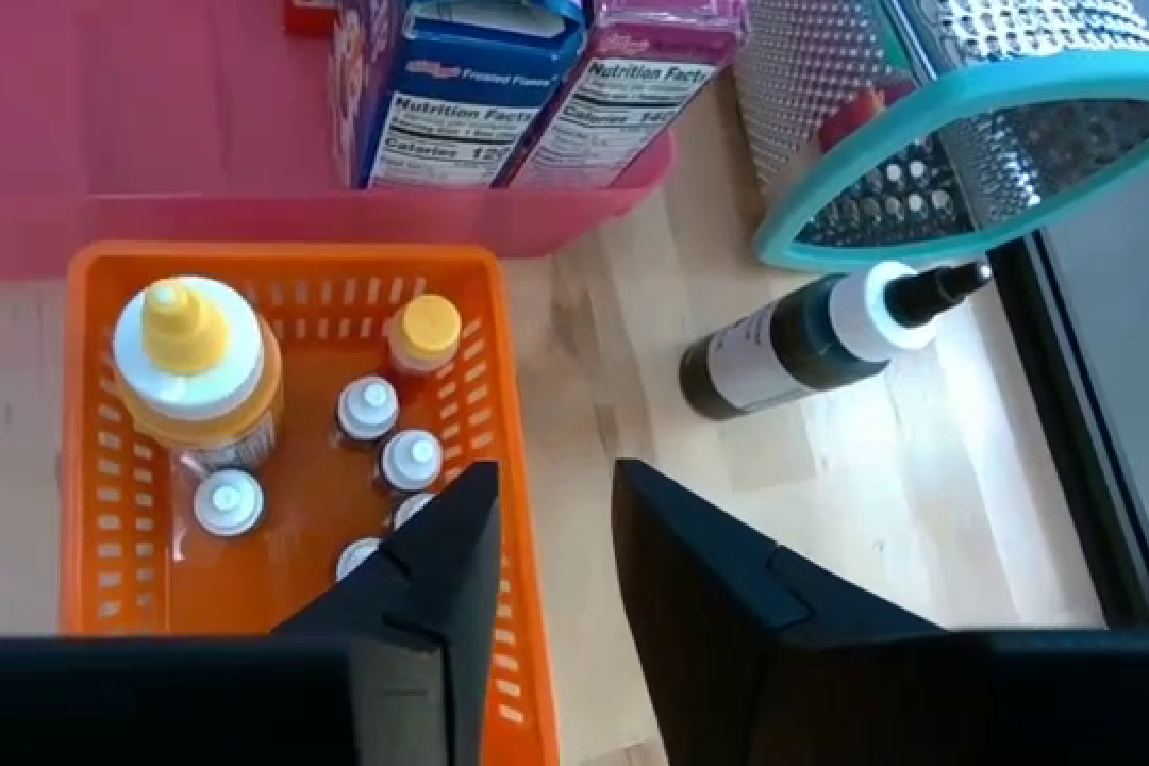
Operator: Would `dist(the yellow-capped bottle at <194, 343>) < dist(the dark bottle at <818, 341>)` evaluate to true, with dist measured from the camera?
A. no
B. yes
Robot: B
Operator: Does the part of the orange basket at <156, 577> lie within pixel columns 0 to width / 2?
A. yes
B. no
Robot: A
